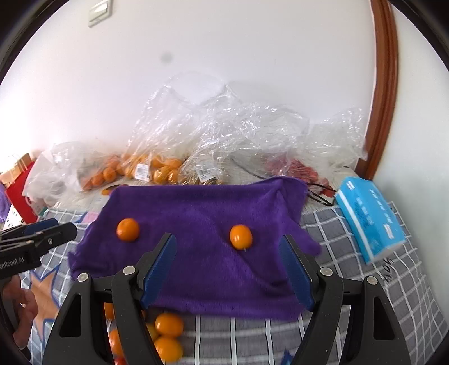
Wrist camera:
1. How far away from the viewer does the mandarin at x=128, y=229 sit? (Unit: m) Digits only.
0.238
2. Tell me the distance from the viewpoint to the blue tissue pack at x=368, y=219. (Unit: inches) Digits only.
8.0
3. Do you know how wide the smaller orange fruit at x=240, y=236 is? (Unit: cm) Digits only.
3.3
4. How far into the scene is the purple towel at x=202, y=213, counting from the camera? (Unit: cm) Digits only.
29.3
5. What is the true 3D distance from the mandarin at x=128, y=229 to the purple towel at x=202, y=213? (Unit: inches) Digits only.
5.1
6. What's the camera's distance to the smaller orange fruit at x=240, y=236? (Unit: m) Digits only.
0.233
